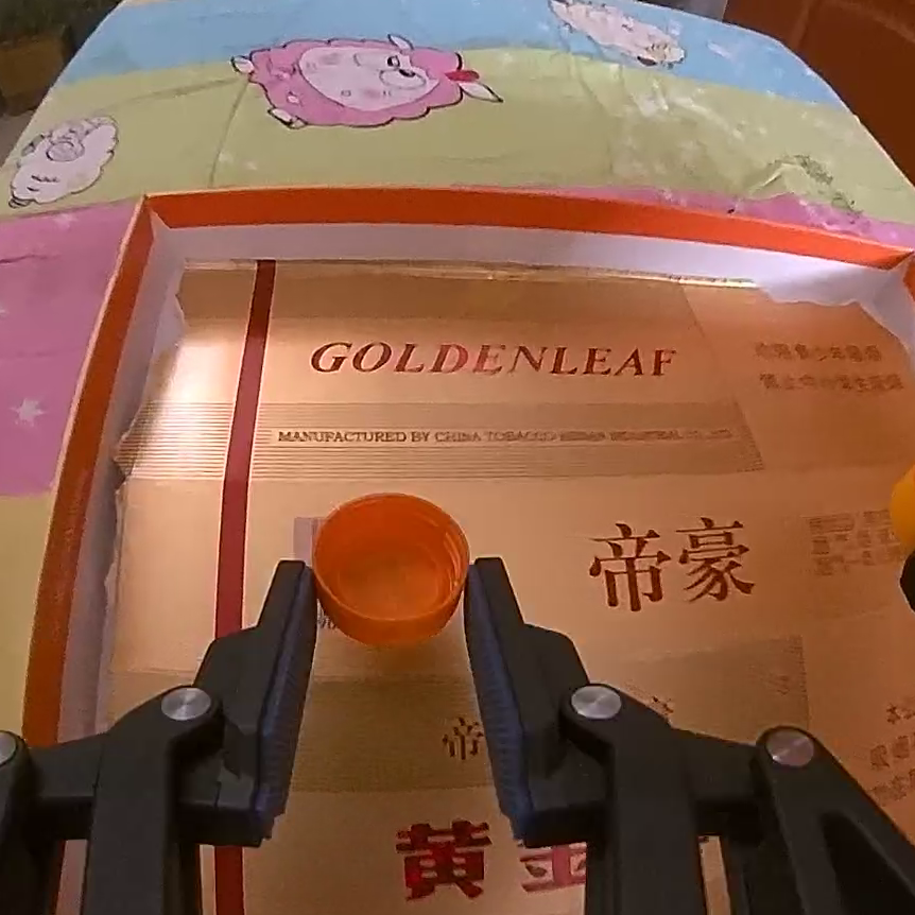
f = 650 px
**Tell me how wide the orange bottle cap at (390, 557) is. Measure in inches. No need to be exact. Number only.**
1

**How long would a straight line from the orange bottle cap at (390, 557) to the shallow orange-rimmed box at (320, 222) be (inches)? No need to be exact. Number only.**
5

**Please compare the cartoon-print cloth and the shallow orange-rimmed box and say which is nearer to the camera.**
shallow orange-rimmed box

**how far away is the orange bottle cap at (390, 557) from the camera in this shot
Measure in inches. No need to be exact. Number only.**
5

